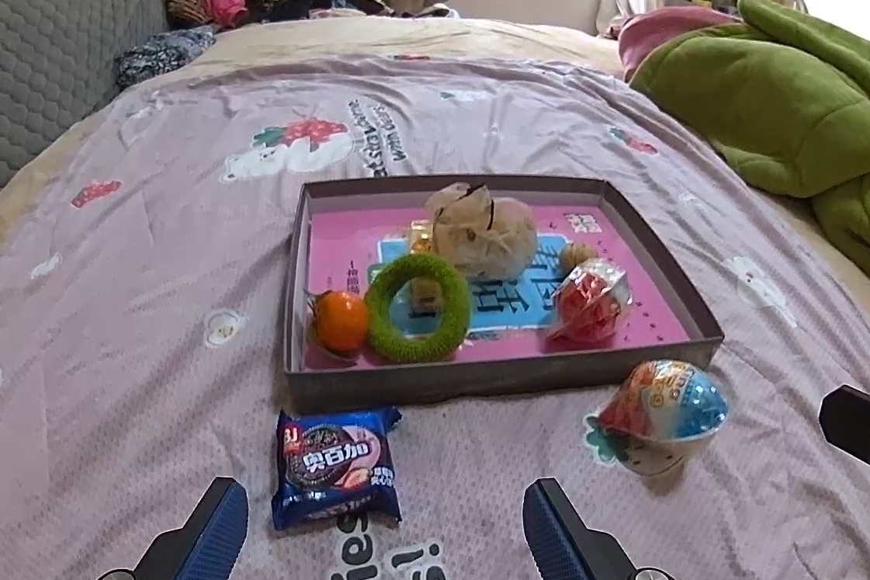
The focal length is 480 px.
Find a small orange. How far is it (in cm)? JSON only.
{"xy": [341, 318], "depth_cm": 29.0}
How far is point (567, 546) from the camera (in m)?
0.09
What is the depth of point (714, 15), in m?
0.55
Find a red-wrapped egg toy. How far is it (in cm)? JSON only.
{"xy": [590, 303], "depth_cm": 28.0}
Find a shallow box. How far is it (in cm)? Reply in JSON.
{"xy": [476, 380], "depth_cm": 27.8}
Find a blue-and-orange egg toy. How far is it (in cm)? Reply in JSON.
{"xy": [666, 411], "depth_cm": 22.0}
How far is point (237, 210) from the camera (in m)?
0.43
